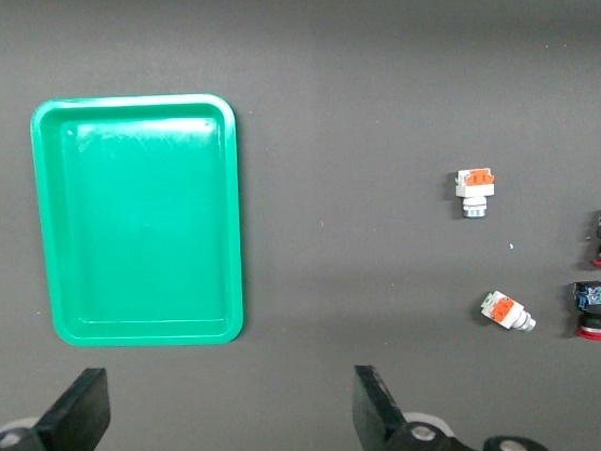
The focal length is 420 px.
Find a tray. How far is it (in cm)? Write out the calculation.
Pixel: (136, 172)
Edge pixels: (132, 97), (142, 344)
Size in pixels = sqrt((142 - 132)^2 + (344 - 97)^2) = 247 px
Actual size: about 32.9 cm
Depth = focal length * actual size / size in pixels = 420 * 32.9 / 247 = 55.9 cm
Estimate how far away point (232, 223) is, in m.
0.55
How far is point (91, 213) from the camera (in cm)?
57.7
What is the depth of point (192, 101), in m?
0.53
